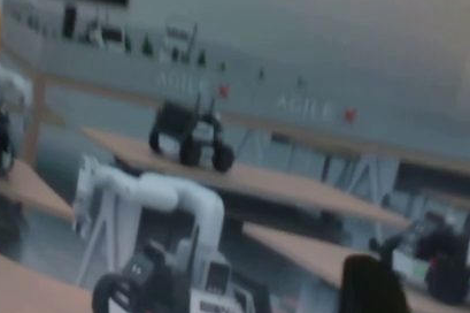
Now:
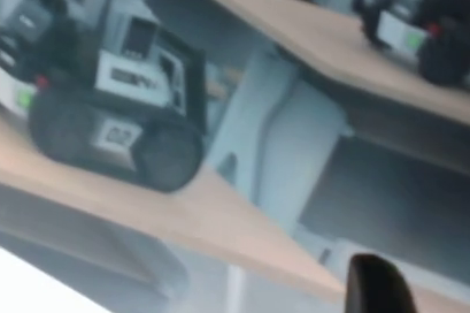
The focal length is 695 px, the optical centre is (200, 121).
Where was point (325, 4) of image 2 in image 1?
[349, 245]
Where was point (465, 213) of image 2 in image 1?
out of view
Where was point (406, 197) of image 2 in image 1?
out of view
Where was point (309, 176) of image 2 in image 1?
out of view
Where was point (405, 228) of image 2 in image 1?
out of view
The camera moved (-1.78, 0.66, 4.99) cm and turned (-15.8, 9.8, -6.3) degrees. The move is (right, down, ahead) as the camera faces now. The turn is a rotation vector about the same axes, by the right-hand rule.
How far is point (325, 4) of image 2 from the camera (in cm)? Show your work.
Match in image 1: (349, 245)
Lens distortion: small
Without the rotation = (349, 245) rotated by (15.8, -9.8, 6.3) degrees = (223, 60)
Disparity in x = 223 − 325 = -102 px
Pixels from centre = 223 − 200 = 23 px
Depth = (focal length × move right − pixels from centre × move ahead) ÷ disparity = (695 × (-1.78) − 23 × 4.99) ÷ (-102) = (-1237.1 − 114.77) ÷ (-102) = -1351.87 ÷ (-102) = 13.3 cm
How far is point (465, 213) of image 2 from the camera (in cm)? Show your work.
Match in image 1: out of view, so can't triangulate
Estimated depth ≈ 13.1 cm
